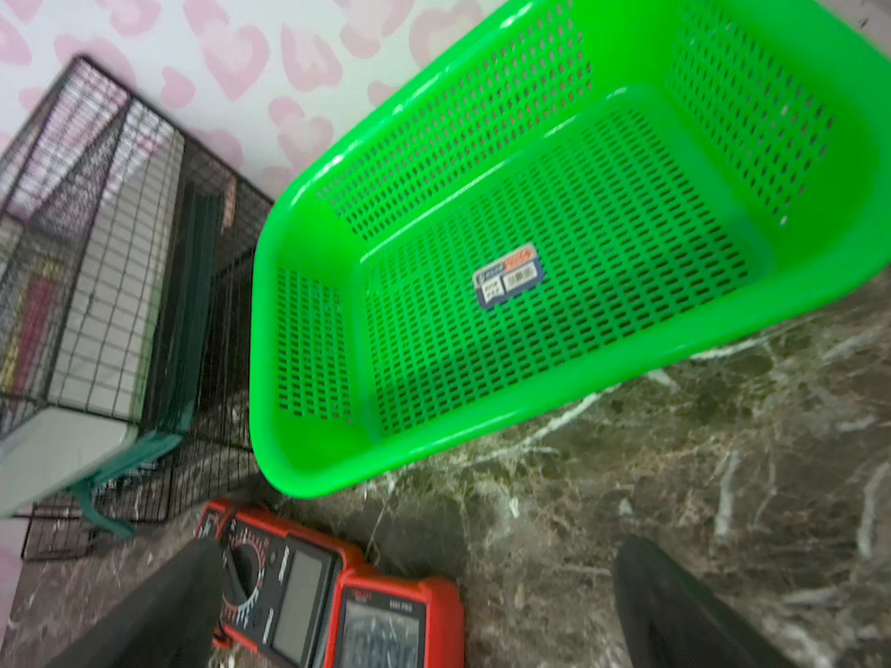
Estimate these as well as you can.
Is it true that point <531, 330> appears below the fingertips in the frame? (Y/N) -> N
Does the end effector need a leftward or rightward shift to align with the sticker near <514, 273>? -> right
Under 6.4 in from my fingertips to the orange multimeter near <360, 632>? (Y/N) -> N
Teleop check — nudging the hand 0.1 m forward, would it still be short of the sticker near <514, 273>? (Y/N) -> Y
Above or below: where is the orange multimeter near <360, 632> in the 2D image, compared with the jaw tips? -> below
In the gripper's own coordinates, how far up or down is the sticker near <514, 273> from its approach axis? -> 1.0 in down
